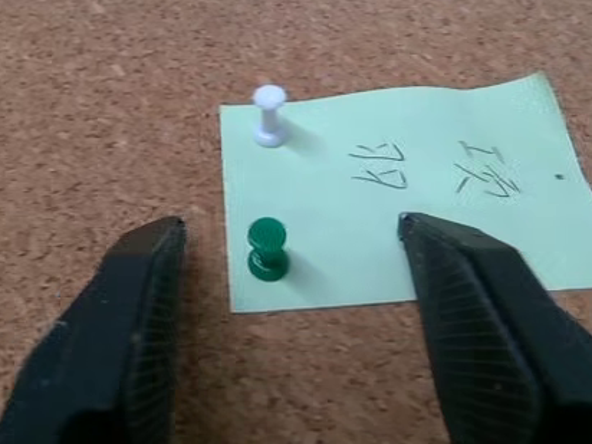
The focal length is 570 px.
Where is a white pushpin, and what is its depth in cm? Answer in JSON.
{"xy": [270, 132], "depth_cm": 12.4}
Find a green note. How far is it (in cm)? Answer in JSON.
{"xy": [482, 160], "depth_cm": 12.1}
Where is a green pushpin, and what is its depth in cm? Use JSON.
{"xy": [267, 260], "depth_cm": 10.2}
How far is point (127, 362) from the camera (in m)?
0.070
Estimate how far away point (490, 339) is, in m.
0.074
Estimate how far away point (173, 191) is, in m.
0.118
